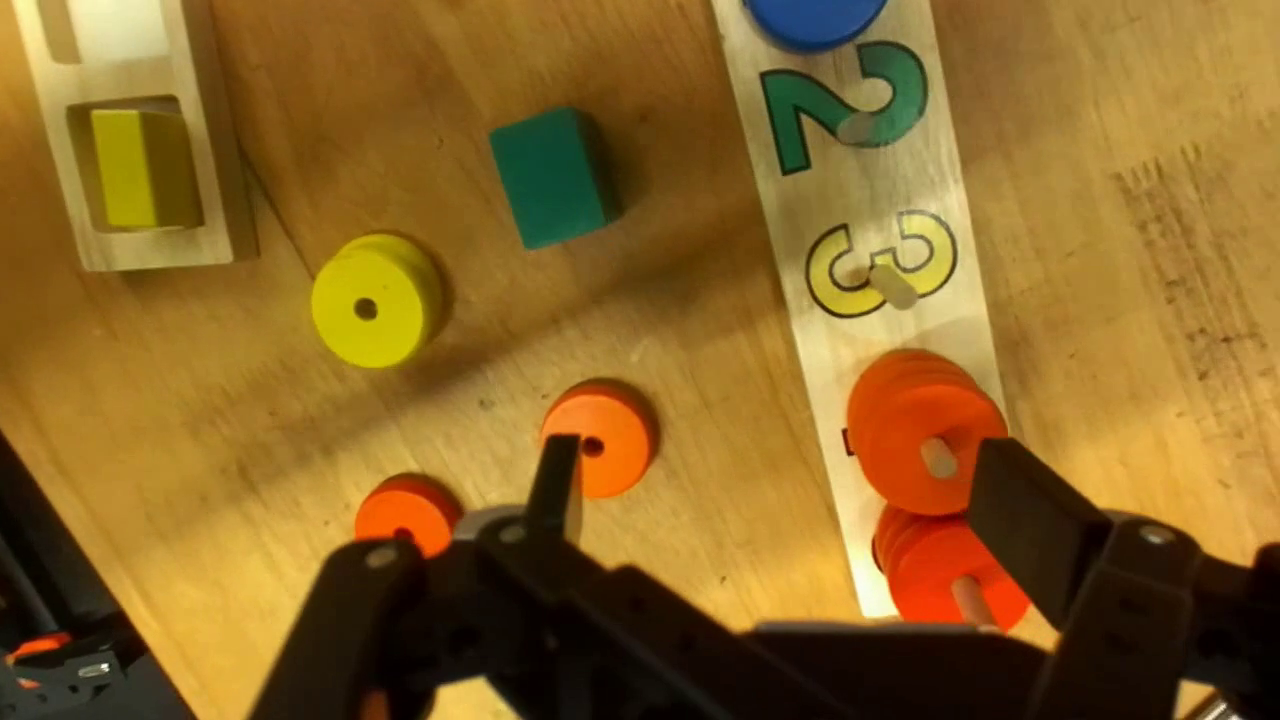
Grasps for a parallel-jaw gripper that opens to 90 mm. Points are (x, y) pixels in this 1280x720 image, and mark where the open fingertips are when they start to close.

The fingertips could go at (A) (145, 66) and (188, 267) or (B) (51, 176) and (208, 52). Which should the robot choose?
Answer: A

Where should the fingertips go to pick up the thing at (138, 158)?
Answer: [[88, 230], [251, 121]]

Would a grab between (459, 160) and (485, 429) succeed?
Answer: No

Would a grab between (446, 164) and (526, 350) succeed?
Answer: No

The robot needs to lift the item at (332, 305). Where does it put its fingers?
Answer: [[351, 203], [430, 383]]

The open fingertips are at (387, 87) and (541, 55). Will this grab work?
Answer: No

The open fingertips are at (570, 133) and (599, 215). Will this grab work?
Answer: No

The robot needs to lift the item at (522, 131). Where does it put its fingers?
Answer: [[495, 200], [645, 155]]

